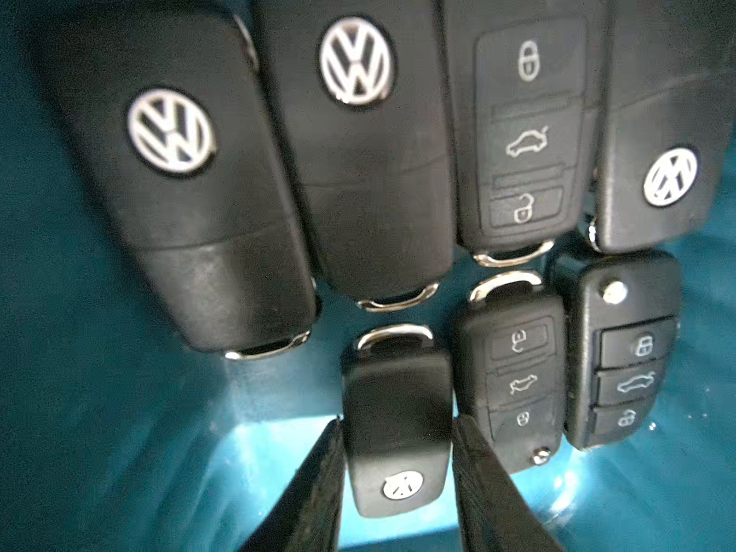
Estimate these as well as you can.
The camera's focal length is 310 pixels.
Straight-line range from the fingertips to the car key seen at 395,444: 0.9 centimeters.
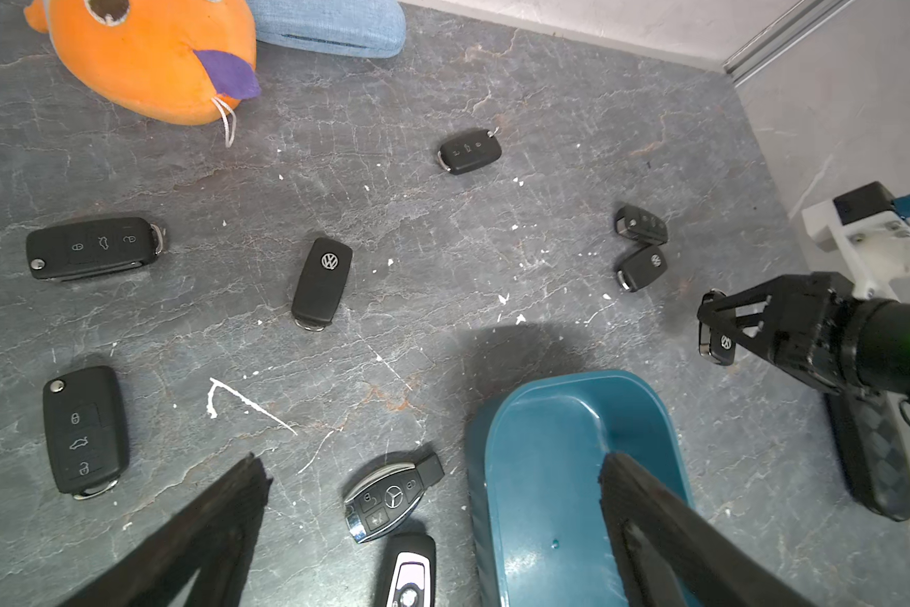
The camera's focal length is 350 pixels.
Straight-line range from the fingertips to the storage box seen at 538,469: 23.7 centimeters.
